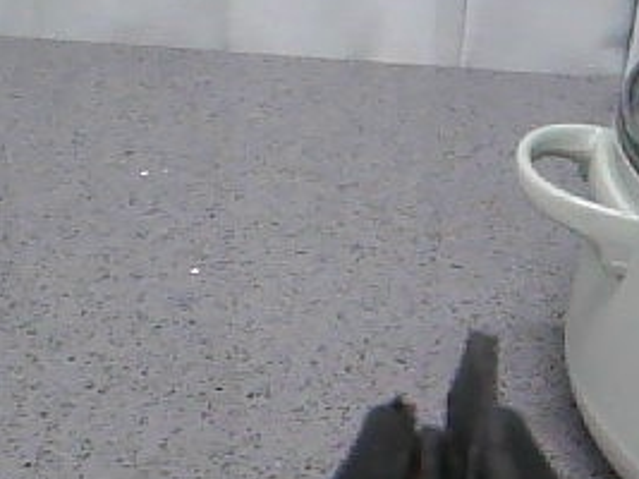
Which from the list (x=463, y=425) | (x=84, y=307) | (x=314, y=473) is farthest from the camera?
(x=84, y=307)

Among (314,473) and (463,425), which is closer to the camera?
(463,425)

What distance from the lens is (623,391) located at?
0.403 m

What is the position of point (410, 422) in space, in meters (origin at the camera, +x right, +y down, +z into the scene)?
(0.009, 0.019, 0.121)

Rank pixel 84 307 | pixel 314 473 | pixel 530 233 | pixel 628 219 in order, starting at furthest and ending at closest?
pixel 530 233 → pixel 84 307 → pixel 314 473 → pixel 628 219

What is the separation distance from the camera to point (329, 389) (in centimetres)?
49.6

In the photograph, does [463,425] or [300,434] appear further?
[300,434]

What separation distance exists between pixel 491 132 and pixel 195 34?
22.2 cm

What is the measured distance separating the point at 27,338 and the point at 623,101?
0.273 meters

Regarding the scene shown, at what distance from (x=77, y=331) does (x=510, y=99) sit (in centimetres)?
35.2

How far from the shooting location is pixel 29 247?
23.12 inches

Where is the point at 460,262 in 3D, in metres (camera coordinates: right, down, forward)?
(0.071, 0.011, 0.586)

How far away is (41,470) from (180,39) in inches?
16.41

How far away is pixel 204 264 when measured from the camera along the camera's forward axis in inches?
22.77

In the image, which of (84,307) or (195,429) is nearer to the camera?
(195,429)

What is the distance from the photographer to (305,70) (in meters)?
0.787

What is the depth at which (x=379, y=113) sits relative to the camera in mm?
732

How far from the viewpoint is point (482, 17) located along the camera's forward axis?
783 millimetres

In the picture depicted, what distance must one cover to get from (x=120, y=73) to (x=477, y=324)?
0.338m

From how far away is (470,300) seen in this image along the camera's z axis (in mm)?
556

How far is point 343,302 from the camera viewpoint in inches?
21.75

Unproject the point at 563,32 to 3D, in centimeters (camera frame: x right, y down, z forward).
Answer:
(16.6, -14.2, 78.7)

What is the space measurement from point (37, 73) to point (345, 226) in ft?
0.859
